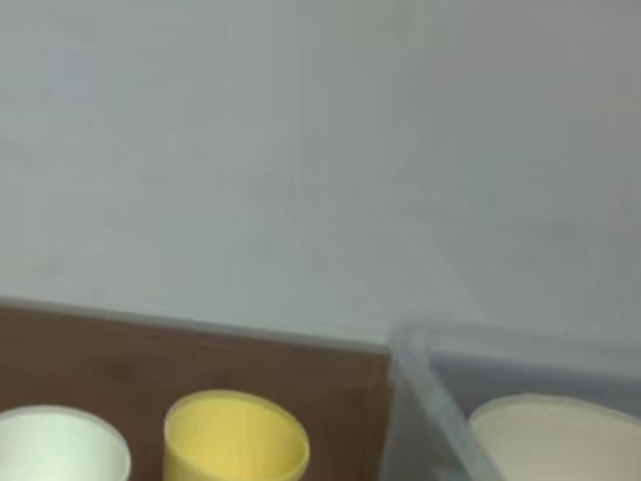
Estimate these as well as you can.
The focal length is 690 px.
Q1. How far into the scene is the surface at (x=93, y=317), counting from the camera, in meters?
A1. 0.611 meters.

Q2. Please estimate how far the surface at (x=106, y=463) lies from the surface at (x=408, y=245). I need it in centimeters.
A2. 39.1 centimeters.

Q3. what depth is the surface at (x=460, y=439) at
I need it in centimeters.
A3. 29.5 centimeters.

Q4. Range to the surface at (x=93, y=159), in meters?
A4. 0.580 meters.

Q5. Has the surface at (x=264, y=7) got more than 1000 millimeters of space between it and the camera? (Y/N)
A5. N.

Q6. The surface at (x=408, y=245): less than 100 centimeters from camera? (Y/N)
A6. Y.

